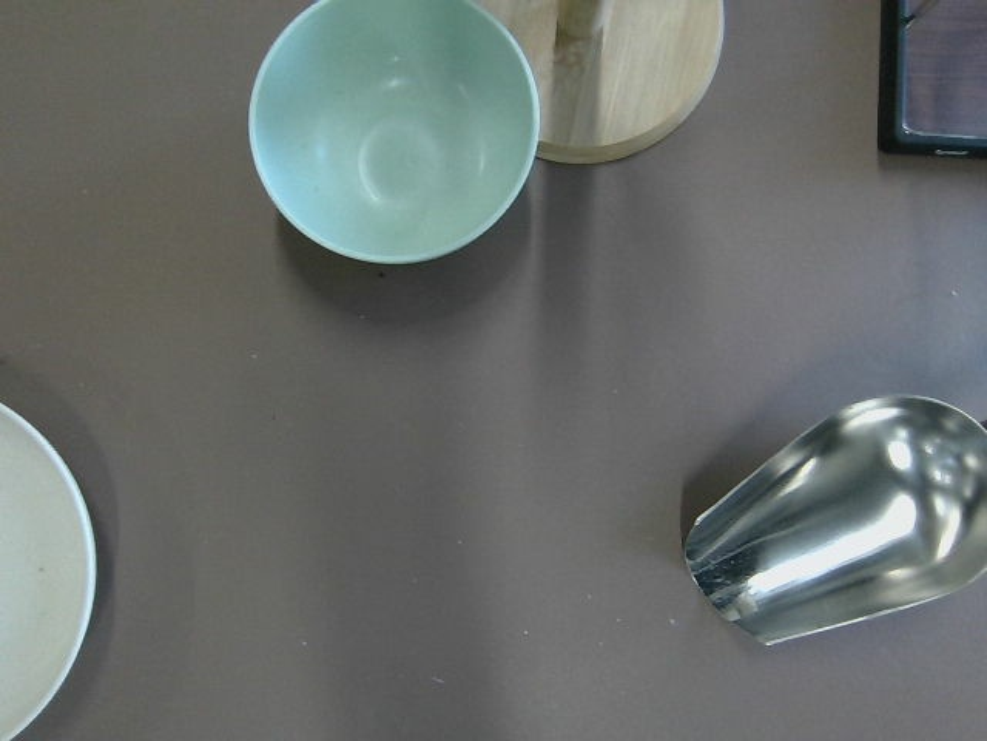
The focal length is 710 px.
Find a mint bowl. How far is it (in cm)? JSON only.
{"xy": [395, 122], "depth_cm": 37.5}
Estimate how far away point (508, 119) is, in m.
0.346
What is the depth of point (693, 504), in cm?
36.9
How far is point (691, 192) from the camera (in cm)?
37.9
